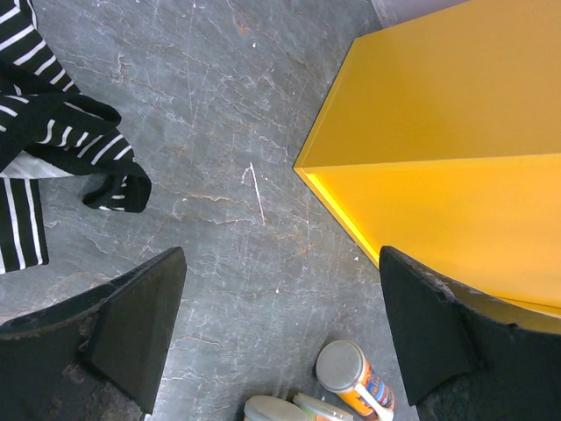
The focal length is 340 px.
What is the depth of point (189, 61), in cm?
29.9
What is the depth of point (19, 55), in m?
0.186
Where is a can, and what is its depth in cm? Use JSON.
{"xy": [344, 366], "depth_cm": 42.8}
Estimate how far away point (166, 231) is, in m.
0.288
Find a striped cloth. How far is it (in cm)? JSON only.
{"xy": [57, 132], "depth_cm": 19.8}
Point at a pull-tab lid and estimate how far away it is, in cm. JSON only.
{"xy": [261, 408], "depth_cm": 33.7}
